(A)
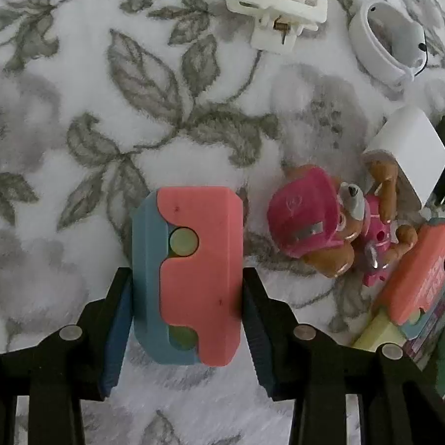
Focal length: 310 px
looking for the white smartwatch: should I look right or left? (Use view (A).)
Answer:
right
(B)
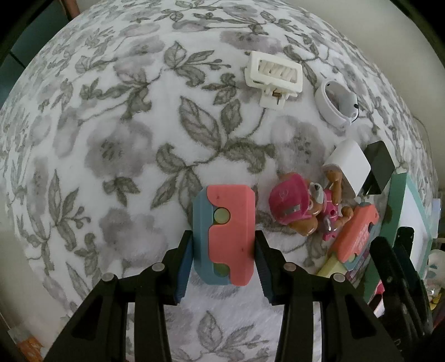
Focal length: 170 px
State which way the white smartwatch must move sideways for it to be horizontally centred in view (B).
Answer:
left
